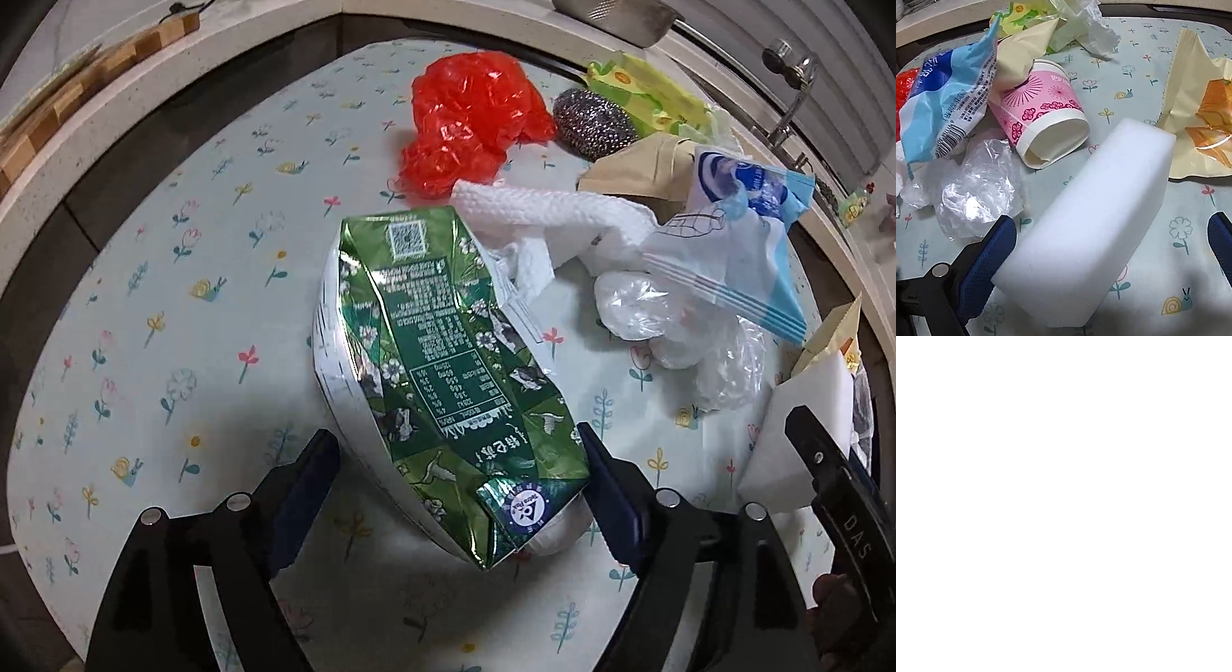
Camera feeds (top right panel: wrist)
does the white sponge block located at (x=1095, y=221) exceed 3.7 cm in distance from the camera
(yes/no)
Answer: yes
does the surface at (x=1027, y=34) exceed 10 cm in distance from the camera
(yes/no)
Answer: yes
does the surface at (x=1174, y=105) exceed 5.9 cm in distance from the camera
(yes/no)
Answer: yes
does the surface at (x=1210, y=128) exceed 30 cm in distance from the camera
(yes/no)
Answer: no
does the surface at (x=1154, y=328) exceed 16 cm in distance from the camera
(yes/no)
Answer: no
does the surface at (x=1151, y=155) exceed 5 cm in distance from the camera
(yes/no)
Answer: yes
